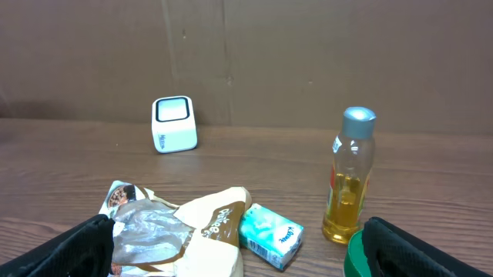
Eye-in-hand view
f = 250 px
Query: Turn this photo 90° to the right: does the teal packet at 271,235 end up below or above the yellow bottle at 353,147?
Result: Above
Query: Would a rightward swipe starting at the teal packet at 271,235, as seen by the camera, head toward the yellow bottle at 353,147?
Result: Yes
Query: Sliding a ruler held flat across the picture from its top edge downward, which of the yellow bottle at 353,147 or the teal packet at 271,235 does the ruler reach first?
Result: The yellow bottle
